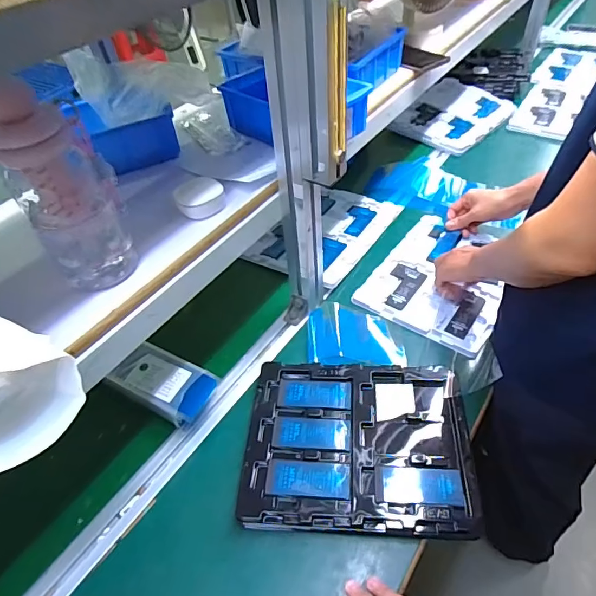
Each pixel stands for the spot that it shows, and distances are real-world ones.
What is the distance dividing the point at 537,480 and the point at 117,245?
70.5 centimetres

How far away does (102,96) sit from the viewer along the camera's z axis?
66.3 centimetres

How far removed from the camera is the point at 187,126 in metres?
0.712

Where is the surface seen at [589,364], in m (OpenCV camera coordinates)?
(0.321, 0.073, 0.464)

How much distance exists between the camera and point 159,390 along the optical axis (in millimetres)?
577

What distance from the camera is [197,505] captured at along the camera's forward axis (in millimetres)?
515

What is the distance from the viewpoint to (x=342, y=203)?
936 millimetres

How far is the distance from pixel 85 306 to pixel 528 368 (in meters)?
0.506

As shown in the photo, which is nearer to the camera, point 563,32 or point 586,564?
point 586,564

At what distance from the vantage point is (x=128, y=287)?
0.471m

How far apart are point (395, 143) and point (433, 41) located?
0.265 m

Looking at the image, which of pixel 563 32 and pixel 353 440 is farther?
pixel 563 32

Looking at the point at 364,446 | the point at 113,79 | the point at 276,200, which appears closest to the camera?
the point at 364,446

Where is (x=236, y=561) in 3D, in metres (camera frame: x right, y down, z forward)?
(-0.067, 0.291, 0.463)

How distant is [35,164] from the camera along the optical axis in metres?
0.385

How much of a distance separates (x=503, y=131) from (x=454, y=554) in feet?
3.571

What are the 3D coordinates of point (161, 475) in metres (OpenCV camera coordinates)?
(-0.175, 0.229, 0.550)

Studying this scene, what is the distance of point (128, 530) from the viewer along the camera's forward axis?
50.5 cm

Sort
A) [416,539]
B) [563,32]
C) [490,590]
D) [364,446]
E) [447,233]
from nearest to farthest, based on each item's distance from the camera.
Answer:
[416,539] → [364,446] → [447,233] → [490,590] → [563,32]

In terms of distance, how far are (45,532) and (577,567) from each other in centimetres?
157.8

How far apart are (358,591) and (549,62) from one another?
1.625 m

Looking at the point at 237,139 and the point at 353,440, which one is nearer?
the point at 353,440

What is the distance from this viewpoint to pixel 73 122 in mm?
406
